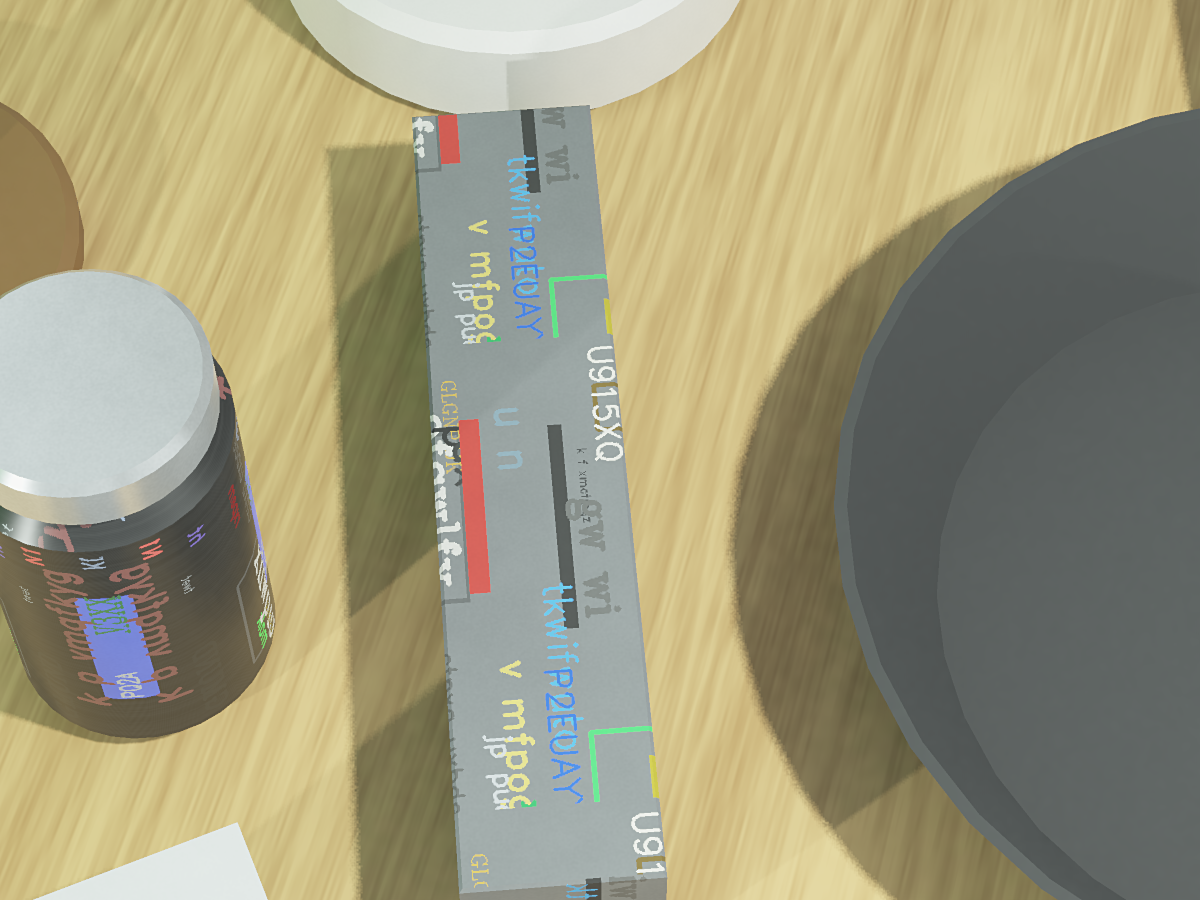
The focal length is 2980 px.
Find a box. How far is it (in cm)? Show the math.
Location: (533, 515)
Edge pixels: (436, 514), (629, 502)
Span in pixels = sqrt((629 - 436)^2 + (514 - 502)^2) = 193 px
Real span ≈ 4.4 cm
Distance = focal length * real span / span in pixels = 2980 * 4.4 / 193 = 67.9 cm
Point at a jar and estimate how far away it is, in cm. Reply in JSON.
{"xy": [125, 508], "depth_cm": 60.7}
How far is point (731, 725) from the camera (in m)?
0.69
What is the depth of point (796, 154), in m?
0.78
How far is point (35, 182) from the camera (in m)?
0.76
